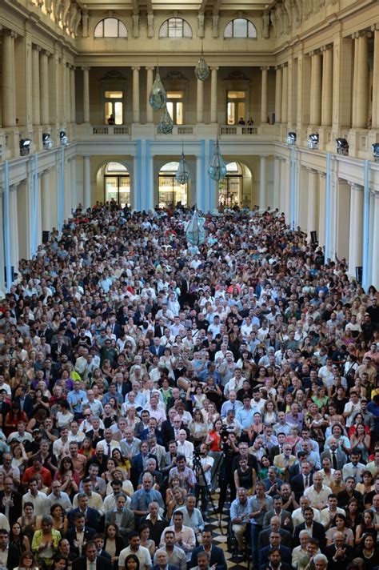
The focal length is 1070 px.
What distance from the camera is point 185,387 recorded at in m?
18.3

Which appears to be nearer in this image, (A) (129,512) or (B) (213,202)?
(A) (129,512)

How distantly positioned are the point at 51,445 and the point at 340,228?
22.2 meters

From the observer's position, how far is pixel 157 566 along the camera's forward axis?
38.1 feet

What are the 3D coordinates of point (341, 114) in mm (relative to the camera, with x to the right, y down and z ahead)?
(5051, -5690, 35750)

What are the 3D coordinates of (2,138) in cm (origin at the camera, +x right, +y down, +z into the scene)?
(-530, -416, 3044)

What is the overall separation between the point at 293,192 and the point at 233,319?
2401 cm

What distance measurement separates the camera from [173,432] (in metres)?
15.6

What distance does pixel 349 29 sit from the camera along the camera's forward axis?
3422 centimetres

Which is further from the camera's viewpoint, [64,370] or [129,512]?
[64,370]

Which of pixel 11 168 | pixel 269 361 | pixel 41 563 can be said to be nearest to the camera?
pixel 41 563

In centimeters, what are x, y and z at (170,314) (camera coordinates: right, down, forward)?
(-41, 64, 2362)

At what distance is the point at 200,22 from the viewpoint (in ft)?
177

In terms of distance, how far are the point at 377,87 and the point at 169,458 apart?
18468 millimetres

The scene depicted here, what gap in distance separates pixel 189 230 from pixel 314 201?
12791 millimetres

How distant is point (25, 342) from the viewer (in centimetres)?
2005

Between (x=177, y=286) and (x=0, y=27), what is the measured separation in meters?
9.88

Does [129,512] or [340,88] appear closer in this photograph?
[129,512]

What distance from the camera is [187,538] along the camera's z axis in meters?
12.4

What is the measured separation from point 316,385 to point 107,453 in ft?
13.7

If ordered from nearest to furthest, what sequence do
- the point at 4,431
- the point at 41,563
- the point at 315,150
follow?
the point at 41,563, the point at 4,431, the point at 315,150

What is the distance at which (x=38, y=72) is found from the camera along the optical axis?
133 feet

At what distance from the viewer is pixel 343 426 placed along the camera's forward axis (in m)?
15.7
